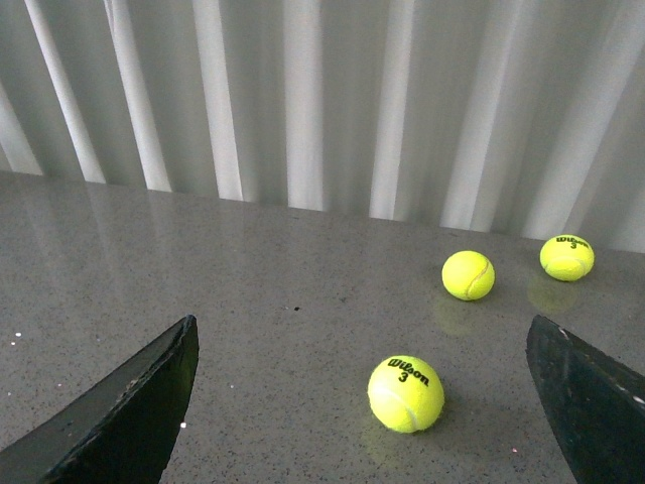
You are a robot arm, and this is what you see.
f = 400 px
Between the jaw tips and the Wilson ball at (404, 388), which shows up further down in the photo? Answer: The Wilson ball at (404, 388).
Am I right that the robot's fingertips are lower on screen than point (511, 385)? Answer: No.
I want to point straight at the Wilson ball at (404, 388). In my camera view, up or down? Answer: Down.
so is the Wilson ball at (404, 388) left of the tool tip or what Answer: No.
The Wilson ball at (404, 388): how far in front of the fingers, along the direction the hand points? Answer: 168 millimeters.
